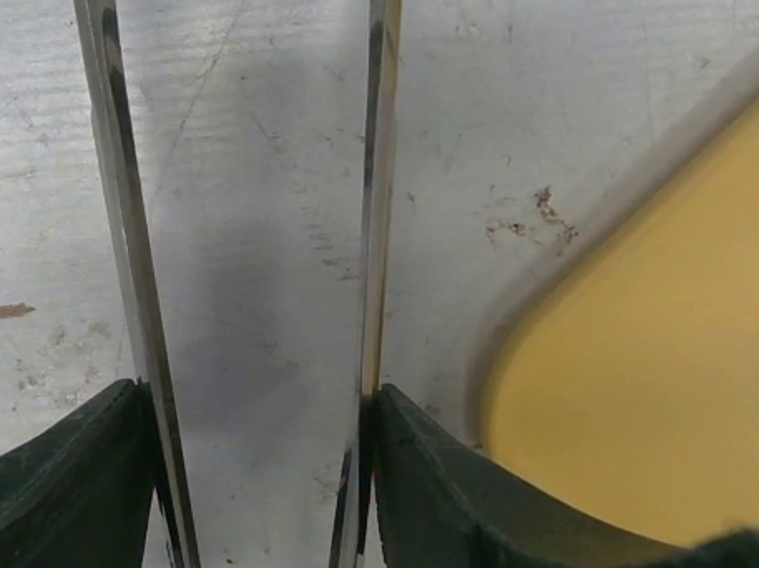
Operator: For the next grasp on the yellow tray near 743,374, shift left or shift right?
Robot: Right
